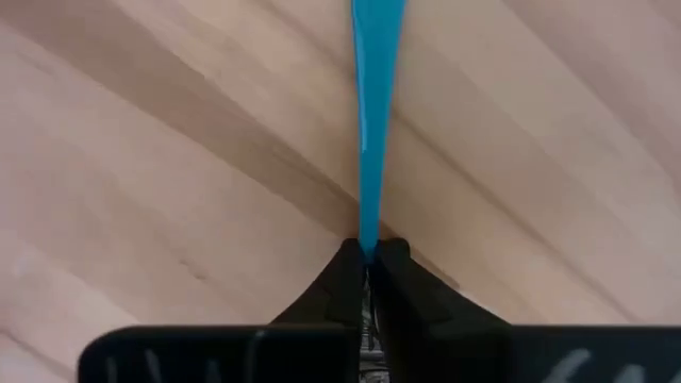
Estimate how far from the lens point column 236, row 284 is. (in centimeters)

12.3 cm

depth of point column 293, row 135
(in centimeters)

10.3 cm

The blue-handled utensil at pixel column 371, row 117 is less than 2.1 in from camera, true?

no

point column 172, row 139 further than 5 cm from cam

yes

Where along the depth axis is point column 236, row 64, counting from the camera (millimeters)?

99 mm

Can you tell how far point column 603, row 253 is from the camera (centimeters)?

10.4 cm

